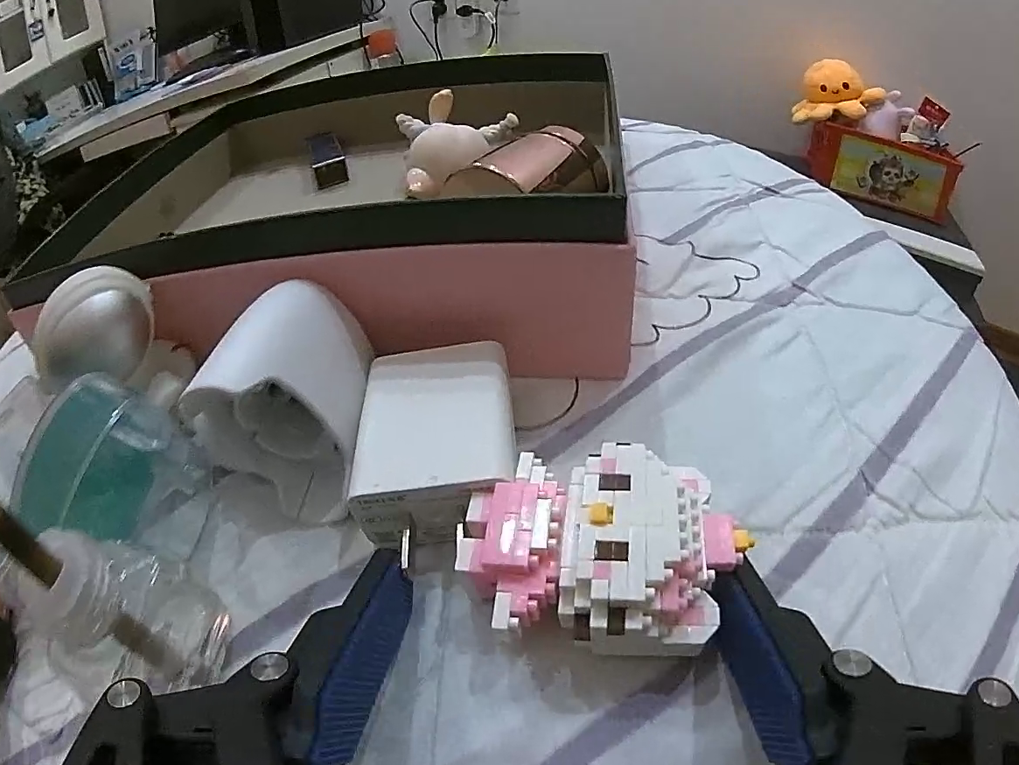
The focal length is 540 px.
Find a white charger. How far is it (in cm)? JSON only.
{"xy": [436, 437], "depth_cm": 12.3}
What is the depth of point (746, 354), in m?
0.168
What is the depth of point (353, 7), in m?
1.003
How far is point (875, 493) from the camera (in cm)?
12.9
